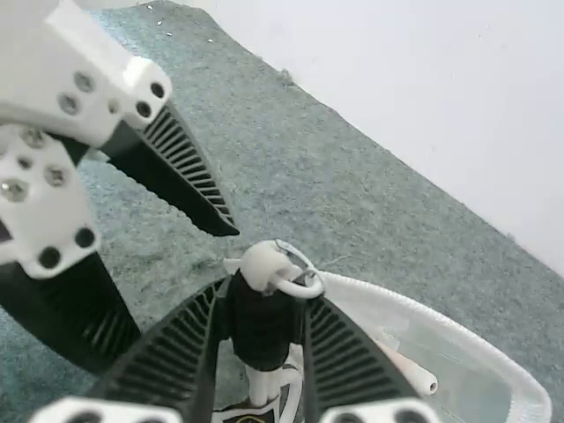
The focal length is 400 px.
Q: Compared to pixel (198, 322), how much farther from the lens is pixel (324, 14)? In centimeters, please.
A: 51.0 centimeters
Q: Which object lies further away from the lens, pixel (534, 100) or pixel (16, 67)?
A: Pixel (534, 100)
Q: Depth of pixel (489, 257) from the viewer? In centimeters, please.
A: 51.0 centimeters
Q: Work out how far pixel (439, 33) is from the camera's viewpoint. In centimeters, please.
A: 51.9 centimeters
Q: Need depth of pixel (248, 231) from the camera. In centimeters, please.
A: 42.1 centimeters
